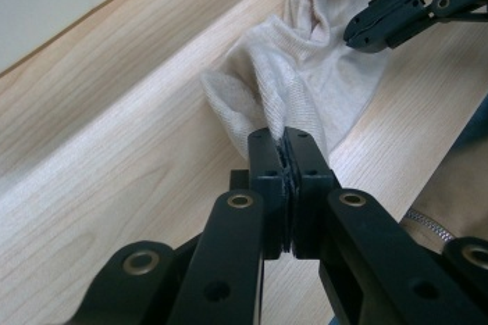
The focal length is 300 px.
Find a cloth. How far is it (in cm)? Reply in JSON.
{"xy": [294, 79], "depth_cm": 13.6}
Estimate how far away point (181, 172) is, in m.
0.162
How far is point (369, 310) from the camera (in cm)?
5.3
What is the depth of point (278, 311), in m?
0.163
